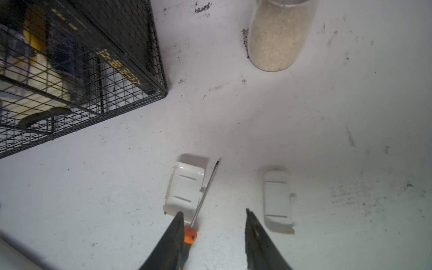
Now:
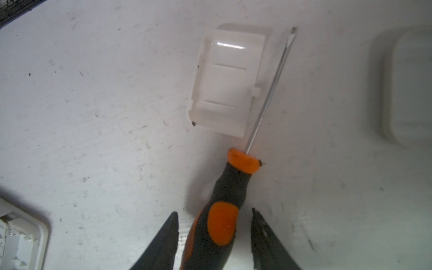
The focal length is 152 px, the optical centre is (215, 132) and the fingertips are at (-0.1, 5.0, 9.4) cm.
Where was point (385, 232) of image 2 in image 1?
out of view
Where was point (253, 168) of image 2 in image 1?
[193, 240]
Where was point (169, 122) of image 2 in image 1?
[152, 207]
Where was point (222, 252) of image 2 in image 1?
out of view
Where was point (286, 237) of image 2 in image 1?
out of view
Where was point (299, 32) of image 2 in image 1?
[222, 162]
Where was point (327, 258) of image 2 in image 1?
out of view
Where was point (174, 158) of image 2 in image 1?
[154, 231]
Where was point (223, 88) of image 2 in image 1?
[183, 190]
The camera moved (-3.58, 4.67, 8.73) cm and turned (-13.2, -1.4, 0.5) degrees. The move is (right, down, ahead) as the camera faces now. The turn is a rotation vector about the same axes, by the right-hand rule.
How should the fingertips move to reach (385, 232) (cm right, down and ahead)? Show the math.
Match in image 1: out of view, so can't triangulate
Estimated depth ≈ 8.3 cm
Right of the camera ≈ 9.4 cm
Down from the camera ≈ 5.1 cm
Offset = (right, down, depth) - fingertips = (9.4, 5.1, 8.3) - (-0.1, 5.0, 9.4) = (9.5, 0.1, -1.1) cm
If I closed now, would that point be between the fingertips? no
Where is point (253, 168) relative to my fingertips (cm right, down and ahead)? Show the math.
Match in image 1: (193, 240)
Lens distortion: small
Corrected for the turn = (193, 240) rotated by (13.2, 1.4, -0.5) degrees = (200, 194)
Shift in x = 200 - 253 = -53 px
Pixels from centre = 200 - 215 = -15 px
Depth = (focal length · move right - pixels from centre · move ahead) / shift = (152 · (-3.58) - (-15) · 8.73) / (-53) = (-544.16 - (-130.95)) / (-53) = -413.21 / (-53) = 7.8 cm
Right of the camera ≈ 2.0 cm
Down from the camera ≈ 1.7 cm
Offset = (right, down, depth) - fingertips = (2.0, 1.7, 7.8) - (-0.1, 5.0, 9.4) = (2.1, -3.3, -1.6) cm
If I closed now, would that point be between the fingertips? no
